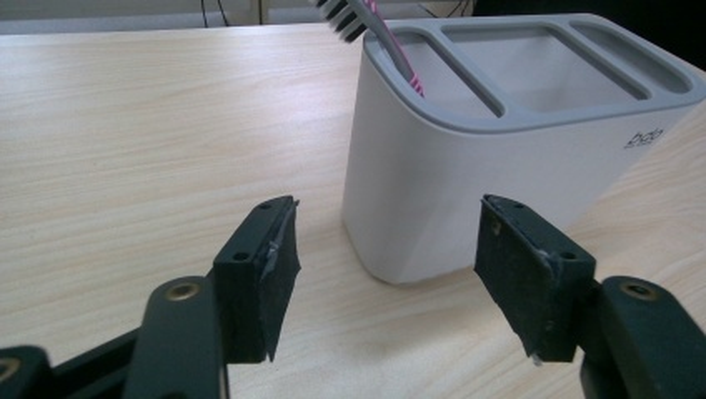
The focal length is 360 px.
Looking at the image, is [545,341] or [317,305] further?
[317,305]

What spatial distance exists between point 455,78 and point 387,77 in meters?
0.05

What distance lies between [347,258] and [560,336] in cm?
14.1

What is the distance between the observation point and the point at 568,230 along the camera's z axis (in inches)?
9.75

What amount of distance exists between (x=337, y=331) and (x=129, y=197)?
0.14 metres

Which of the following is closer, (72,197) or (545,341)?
(545,341)

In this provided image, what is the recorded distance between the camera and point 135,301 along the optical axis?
6.83 inches

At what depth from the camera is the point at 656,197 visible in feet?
0.94

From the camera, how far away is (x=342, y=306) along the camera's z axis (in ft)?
0.61

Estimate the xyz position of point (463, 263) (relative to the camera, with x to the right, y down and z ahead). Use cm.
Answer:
(6.4, 3.7, 20.4)

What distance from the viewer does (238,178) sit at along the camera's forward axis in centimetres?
23.4

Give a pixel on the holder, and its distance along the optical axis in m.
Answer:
(500, 150), 0.123 m

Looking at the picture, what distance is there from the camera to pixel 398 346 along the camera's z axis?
0.586ft

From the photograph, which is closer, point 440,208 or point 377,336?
point 440,208

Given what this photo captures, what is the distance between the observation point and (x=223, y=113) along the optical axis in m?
0.27

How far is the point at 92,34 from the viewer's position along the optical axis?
320 mm

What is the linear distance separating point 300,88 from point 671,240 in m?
0.31

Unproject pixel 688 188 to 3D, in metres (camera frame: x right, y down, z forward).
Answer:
(0.281, -0.008, 0.298)
